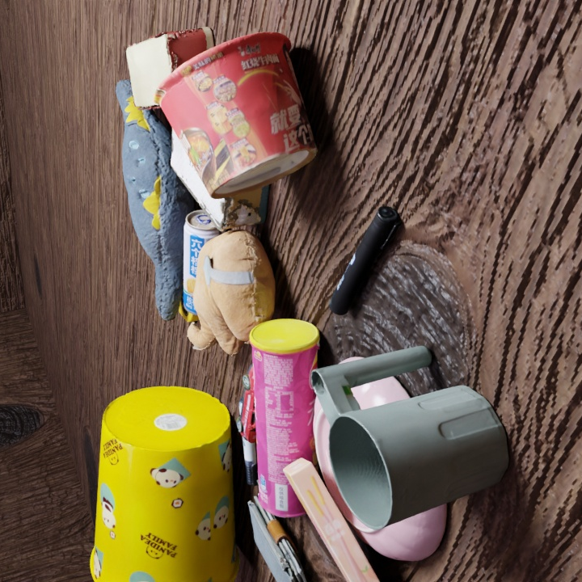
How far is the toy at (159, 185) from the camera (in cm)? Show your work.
Opposite edges: (118, 81), (176, 313)
Real size across the view ≈ 33.3 cm
Size in pixels = √((176 - 118)² + (313 - 81)²) = 239 px
Focal length ≈ 740 px
Depth = focal length × real size / size in pixels = 740 × 33.3 / 239 = 103.1 cm
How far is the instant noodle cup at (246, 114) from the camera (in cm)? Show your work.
Opposite edges: (214, 45), (267, 185)
Real size across the view ≈ 13.8 cm
Size in pixels = √((267 - 214)² + (185 - 45)²) = 150 px
Depth = focal length × real size / size in pixels = 740 × 13.8 / 150 = 68.1 cm
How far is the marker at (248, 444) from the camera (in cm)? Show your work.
Opposite edges: (246, 392), (250, 485)
Real size across the view ≈ 12.5 cm
Size in pixels = √((250 - 246)² + (485 - 392)²) = 93 px
Depth = focal length × real size / size in pixels = 740 × 12.5 / 93 = 99.5 cm
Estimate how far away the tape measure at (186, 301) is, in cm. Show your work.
Opposite edges: (185, 282), (189, 323)
Real size across the view ≈ 6.1 cm
Size in pixels = √((189 - 185)² + (323 - 282)²) = 41 px
Depth = focal length × real size / size in pixels = 740 × 6.1 / 41 = 110.1 cm
